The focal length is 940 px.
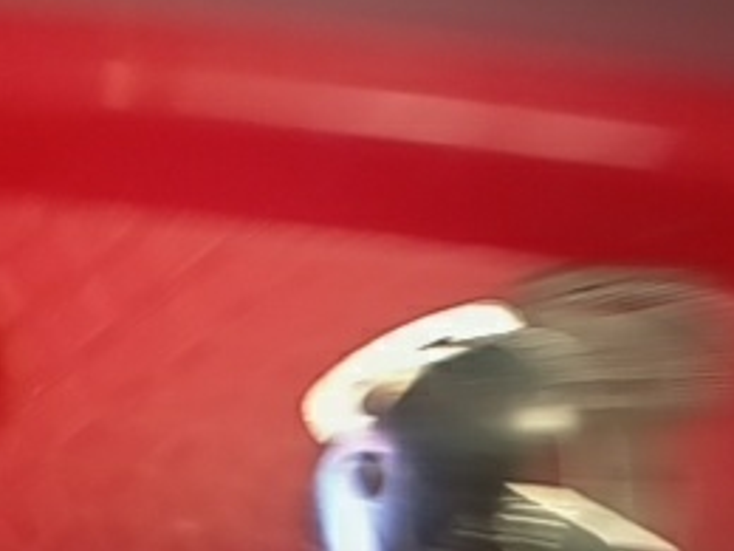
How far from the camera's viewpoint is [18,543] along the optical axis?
10.8cm

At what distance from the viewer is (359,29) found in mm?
112

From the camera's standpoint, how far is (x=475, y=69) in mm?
112

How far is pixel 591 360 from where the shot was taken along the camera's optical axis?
0.375 ft

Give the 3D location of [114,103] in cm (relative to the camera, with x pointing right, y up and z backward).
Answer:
(-2.9, 2.0, -10.8)

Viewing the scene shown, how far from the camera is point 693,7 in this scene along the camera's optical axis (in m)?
0.114

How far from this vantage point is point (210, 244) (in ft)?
0.388

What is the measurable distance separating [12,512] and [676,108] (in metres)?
0.092

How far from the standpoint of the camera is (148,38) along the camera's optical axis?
0.110 meters

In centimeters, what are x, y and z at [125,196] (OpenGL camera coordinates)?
(-3.0, 1.0, -11.7)

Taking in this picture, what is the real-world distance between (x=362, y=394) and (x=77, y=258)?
0.132 ft

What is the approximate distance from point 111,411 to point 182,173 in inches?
1.20

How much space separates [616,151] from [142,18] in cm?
5.7

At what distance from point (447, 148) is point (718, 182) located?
0.102ft

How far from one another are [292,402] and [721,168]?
56 millimetres

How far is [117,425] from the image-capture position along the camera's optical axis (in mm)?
112

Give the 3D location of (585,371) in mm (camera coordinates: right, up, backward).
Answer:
(26, -11, -114)

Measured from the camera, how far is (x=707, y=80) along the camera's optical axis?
0.379 ft
